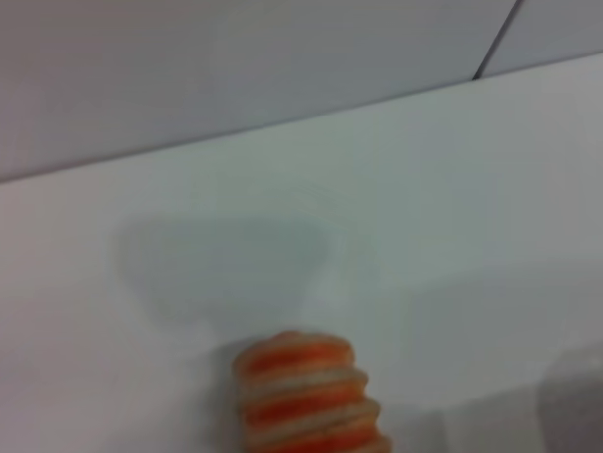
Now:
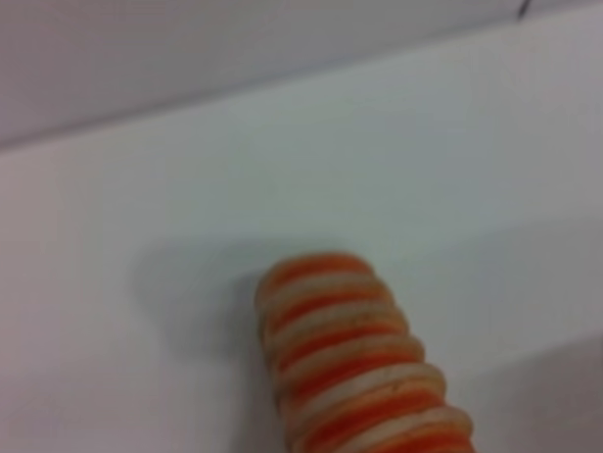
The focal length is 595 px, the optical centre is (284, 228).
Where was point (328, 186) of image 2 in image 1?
[288, 240]
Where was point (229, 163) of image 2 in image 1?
[196, 214]
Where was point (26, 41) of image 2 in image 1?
[5, 104]
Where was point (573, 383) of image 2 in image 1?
[504, 435]
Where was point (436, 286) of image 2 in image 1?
[384, 340]
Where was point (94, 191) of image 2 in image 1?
[66, 239]
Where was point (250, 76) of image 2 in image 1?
[219, 131]
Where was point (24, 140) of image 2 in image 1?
[1, 186]
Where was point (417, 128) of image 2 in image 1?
[374, 186]
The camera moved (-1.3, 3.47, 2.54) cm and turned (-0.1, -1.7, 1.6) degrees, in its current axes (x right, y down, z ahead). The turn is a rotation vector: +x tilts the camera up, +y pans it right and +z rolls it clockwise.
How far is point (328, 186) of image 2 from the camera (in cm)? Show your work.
Same point in image 1: (288, 240)
Lens distortion: small
Without the rotation = (288, 240) rotated by (0.1, 1.7, -1.6) degrees = (306, 239)
Shift in y = 239 - 186 = 53 px
Pixels from centre = 239 - 228 = 11 px
Depth = (focal length * move down - pixels from centre * move ahead) / shift = (595 * 3.47 - 11 * 2.54) / 53 = (2064.65 - 27.94) / 53 = 2036.71 / 53 = 38.4 cm
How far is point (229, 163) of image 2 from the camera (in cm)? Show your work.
Same point in image 1: (196, 214)
Lens distortion: small
Without the rotation = (196, 214) rotated by (0.1, 1.7, -1.6) degrees = (214, 215)
Shift in y = 215 - 163 = 52 px
Pixels from centre = 215 - 228 = -13 px
Depth = (focal length * move down - pixels from centre * move ahead) / shift = (595 * 3.47 - (-13) * 2.54) / 52 = (2064.65 - (-33.02)) / 52 = 2097.67 / 52 = 40.3 cm
